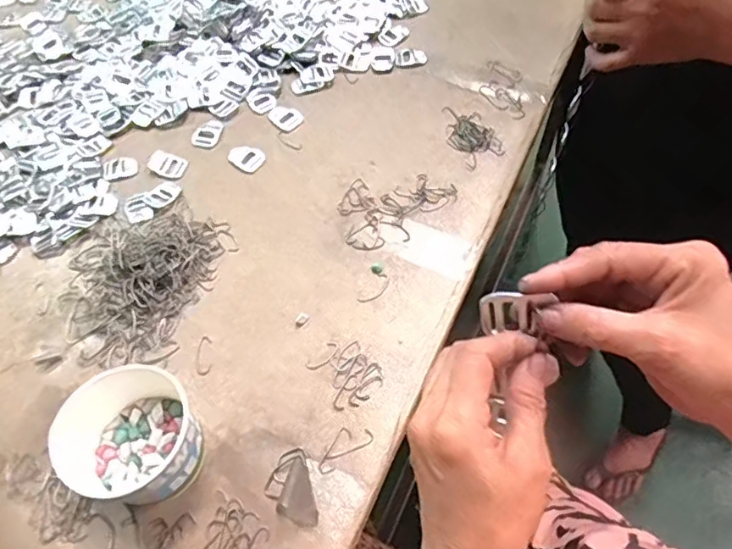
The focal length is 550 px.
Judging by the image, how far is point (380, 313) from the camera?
510mm

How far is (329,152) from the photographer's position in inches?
24.27

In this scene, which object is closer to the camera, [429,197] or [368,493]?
[368,493]

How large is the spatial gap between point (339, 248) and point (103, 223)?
252mm

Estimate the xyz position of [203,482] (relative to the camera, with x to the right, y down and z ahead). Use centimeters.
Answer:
(-12.9, 16.5, 43.8)

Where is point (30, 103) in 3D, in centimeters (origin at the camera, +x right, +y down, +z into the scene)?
(-41.1, -21.0, 67.9)

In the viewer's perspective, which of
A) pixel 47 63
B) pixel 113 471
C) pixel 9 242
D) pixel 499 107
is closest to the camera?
pixel 113 471

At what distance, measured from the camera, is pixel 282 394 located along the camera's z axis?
47.6cm

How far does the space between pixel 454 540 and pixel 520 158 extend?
436 millimetres

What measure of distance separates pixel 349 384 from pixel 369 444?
0.180ft

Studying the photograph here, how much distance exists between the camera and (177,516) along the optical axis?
0.427m

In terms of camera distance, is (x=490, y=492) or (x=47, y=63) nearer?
(x=490, y=492)

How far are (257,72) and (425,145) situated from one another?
235mm

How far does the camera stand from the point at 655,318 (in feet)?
0.836

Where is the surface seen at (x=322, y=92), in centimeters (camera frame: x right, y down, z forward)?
(-5.3, -21.9, 66.7)

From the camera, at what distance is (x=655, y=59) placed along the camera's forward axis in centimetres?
48.3

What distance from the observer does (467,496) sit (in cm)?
25.3

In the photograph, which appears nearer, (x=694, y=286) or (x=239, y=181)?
(x=694, y=286)

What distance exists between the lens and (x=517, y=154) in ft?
1.959

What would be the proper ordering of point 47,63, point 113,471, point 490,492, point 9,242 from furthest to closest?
1. point 47,63
2. point 9,242
3. point 113,471
4. point 490,492

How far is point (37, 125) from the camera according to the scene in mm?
654

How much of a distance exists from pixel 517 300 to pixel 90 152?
0.550 m

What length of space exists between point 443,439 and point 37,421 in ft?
1.262
